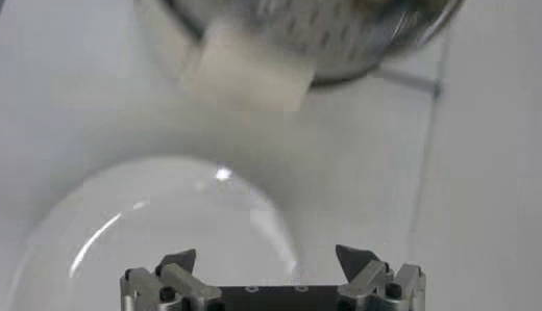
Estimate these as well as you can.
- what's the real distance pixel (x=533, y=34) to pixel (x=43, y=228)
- About 25.7 inches, straight-line.
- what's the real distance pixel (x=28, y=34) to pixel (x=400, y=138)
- About 20.2 inches, straight-line.
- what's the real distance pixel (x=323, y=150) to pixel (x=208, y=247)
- About 8.2 inches, straight-line.
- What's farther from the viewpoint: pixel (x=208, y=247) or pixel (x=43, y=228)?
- Probably pixel (x=208, y=247).
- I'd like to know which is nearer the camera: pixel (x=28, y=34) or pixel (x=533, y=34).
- Pixel (x=28, y=34) sits closer.
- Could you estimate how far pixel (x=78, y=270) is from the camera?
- I'd say 14.1 inches.
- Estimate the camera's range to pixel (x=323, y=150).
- I'd estimate 19.5 inches.
